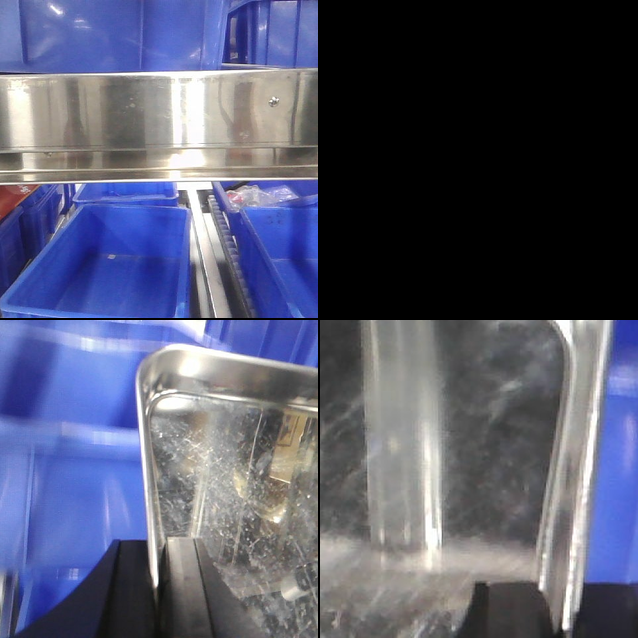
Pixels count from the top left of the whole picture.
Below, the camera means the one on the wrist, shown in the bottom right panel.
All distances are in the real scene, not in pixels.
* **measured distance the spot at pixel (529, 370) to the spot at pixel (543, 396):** 1.1 cm
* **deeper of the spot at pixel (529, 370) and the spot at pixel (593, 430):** the spot at pixel (529, 370)
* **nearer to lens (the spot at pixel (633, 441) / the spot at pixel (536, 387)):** the spot at pixel (536, 387)
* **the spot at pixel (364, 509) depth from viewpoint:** 23.2 cm
